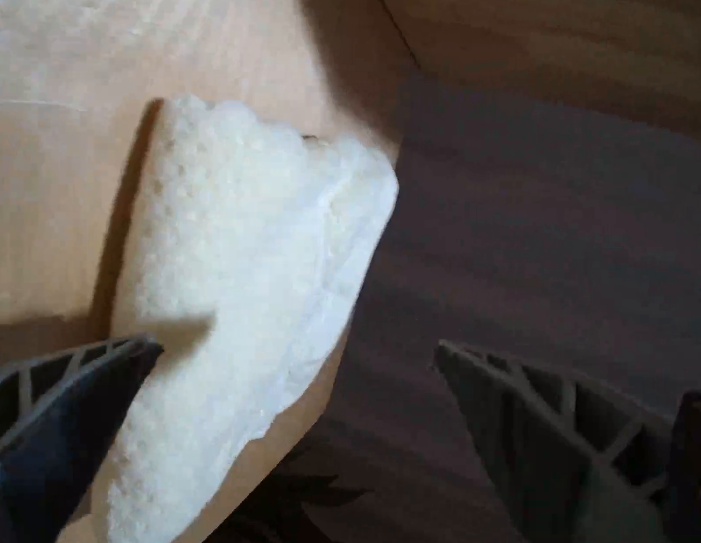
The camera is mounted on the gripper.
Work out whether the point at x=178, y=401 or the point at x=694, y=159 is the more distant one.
point at x=694, y=159
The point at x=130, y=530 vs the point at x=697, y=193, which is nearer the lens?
point at x=130, y=530
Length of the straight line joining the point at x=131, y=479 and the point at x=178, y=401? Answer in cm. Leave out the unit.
3.3
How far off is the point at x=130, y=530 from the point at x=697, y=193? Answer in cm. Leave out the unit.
115.5
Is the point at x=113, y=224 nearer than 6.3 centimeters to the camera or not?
Nope
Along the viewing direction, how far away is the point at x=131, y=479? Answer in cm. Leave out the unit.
14.2
